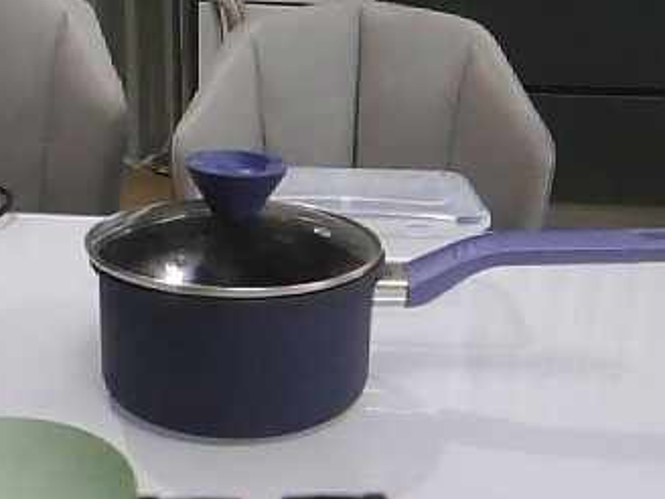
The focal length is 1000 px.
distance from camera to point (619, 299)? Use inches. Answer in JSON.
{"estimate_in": 30.6}

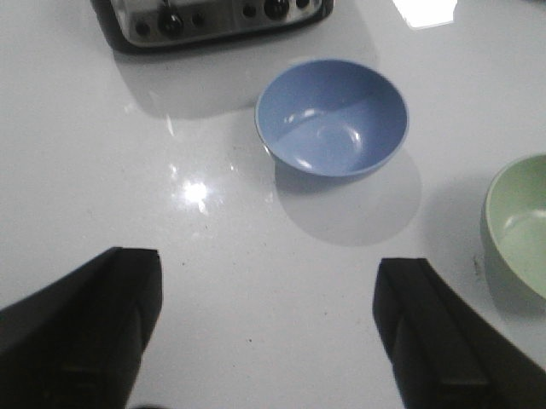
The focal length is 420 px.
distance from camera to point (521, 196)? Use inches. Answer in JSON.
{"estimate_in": 14.0}

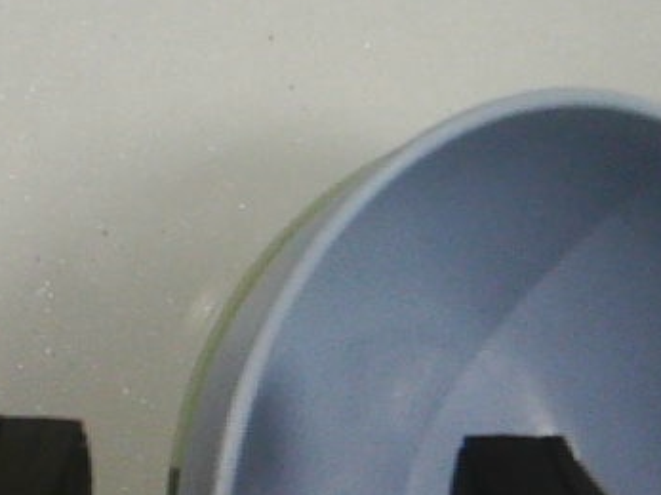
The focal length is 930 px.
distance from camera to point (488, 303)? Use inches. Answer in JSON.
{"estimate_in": 8.0}

